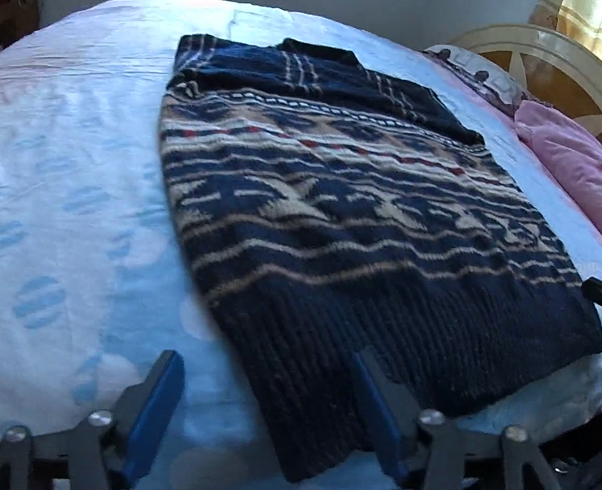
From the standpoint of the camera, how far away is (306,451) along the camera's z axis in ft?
0.311

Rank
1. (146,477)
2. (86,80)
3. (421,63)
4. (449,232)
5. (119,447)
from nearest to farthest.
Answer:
(119,447) → (146,477) → (449,232) → (86,80) → (421,63)

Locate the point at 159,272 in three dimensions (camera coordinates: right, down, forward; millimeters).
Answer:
(-66, 12, 137)

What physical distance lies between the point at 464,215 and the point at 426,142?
0.487 ft

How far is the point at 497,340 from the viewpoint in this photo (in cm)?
14.8

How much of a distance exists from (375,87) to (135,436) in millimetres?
486

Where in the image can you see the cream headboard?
[583,72]

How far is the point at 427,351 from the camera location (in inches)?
5.23

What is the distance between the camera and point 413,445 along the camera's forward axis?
6.4 cm

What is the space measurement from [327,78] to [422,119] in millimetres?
145

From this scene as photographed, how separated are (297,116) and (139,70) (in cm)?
22.3

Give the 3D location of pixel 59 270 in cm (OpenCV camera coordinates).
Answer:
(-11.5, 1.0, 11.9)

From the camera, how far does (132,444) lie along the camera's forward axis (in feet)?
0.189

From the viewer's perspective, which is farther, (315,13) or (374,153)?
(315,13)

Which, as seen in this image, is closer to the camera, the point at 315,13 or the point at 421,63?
the point at 421,63

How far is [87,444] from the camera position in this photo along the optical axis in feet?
0.167

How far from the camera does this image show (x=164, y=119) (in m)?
0.223

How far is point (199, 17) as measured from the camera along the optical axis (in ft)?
2.024
